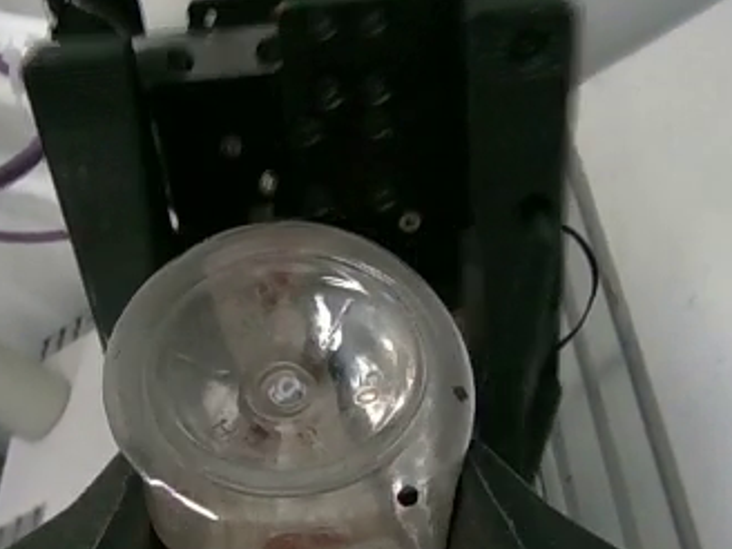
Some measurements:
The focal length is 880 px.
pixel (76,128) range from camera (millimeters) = 167
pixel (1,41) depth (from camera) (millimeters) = 397
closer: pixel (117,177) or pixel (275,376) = pixel (275,376)
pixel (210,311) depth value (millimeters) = 132
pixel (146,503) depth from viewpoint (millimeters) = 117
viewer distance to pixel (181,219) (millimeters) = 185
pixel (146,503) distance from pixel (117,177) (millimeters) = 75
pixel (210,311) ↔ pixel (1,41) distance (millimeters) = 322
